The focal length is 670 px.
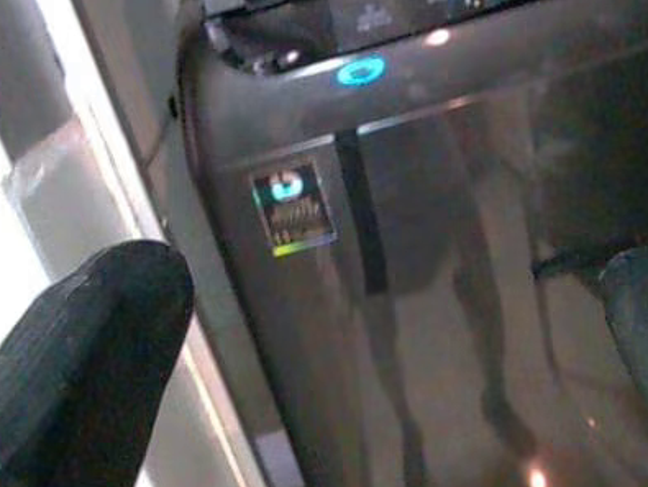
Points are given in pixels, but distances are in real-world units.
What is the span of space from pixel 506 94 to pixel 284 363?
0.247 meters

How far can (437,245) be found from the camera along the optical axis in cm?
46.4

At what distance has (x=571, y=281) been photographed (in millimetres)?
493

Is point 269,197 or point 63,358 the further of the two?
point 269,197

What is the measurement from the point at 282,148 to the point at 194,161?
6.2 cm

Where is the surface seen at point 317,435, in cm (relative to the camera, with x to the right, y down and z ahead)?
(-0.4, 14.8, 52.9)

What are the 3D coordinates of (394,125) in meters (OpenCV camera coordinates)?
(0.046, -0.076, 0.428)

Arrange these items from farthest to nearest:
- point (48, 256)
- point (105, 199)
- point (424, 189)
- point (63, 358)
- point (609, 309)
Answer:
point (424, 189) → point (105, 199) → point (48, 256) → point (609, 309) → point (63, 358)

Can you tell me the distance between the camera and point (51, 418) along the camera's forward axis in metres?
0.065

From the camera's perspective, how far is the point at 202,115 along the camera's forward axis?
0.435m

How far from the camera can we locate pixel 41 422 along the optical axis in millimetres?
64

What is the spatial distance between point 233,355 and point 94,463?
0.441m

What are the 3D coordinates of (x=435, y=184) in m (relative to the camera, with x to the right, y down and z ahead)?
(0.075, -0.040, 0.445)

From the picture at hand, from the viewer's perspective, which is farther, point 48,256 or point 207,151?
point 207,151

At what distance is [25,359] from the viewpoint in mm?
69

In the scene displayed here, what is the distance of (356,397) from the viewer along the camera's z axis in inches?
20.21

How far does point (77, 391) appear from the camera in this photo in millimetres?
69

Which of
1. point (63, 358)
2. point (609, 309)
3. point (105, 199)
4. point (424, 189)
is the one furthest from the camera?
point (424, 189)

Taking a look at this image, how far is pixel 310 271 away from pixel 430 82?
0.151 metres

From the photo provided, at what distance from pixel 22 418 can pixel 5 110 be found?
0.869ft

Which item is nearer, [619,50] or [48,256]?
[48,256]

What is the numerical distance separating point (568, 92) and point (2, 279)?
0.353 meters

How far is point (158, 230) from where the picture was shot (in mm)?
421
